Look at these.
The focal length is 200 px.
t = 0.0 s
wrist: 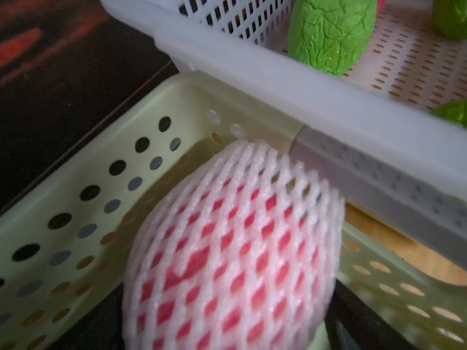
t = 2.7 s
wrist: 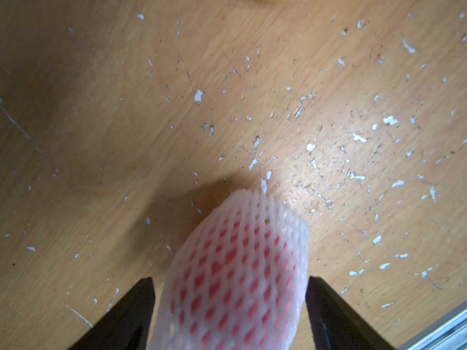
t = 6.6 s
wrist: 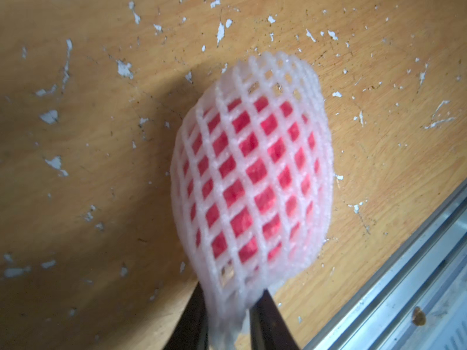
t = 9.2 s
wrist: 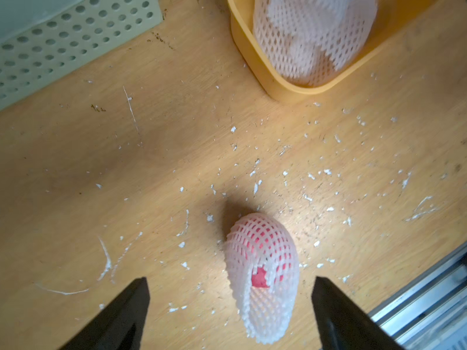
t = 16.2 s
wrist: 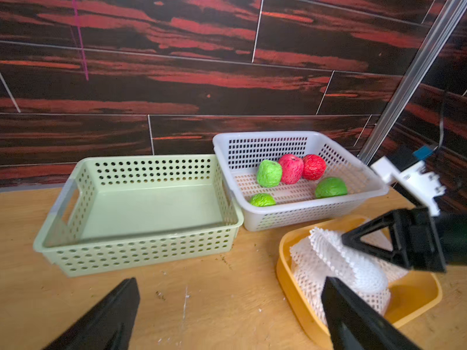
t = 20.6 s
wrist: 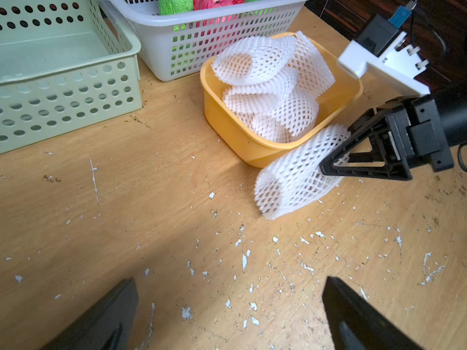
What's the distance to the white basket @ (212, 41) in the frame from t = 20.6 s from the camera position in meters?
Roughly 0.295 meters.

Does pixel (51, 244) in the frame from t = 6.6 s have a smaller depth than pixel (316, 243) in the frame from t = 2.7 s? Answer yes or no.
Yes.

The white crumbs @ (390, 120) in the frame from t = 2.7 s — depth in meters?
Roughly 0.153 meters.

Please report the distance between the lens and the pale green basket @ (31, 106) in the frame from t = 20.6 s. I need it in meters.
Roughly 0.187 meters.

